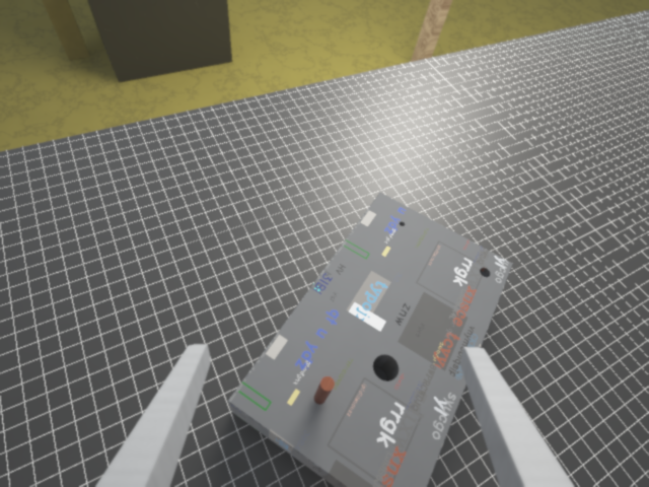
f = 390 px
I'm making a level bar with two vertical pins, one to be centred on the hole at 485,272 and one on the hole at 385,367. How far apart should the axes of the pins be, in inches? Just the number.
3.9
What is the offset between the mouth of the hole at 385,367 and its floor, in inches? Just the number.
1.1
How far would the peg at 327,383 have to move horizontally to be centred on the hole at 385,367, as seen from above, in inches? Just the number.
1.6
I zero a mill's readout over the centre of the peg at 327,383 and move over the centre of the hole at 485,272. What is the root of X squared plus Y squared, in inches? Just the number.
5.5
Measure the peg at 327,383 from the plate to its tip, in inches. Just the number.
1.3
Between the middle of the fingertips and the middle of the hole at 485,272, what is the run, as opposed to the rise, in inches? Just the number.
5.9
